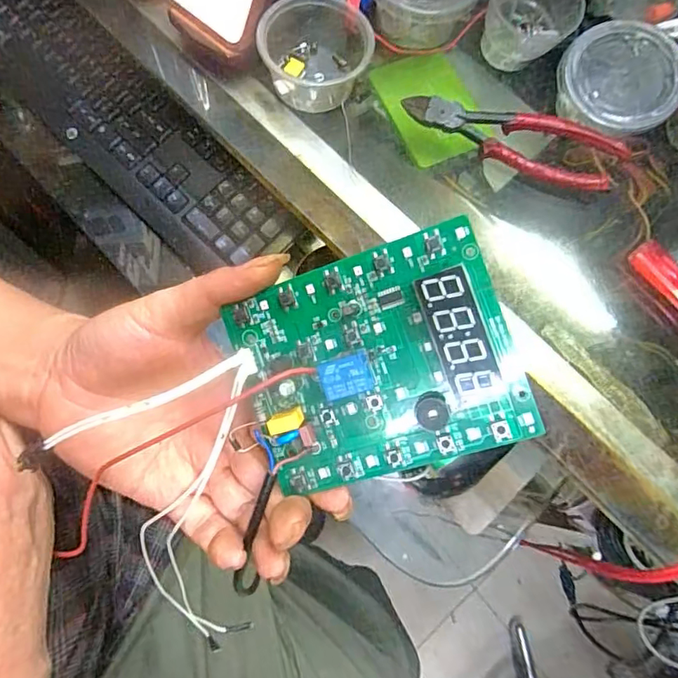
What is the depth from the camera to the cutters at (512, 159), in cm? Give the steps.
Opposite edges: (401, 102), (634, 172)
Real size across the line of sight ≈ 17.1 cm
Size in the image = √((634 - 401)² + (172 - 102)²) = 243 px
Focal length ≈ 510 px
Distance = focal length · real size / size in the image = 510 · 17.1 / 243 = 35.9 cm
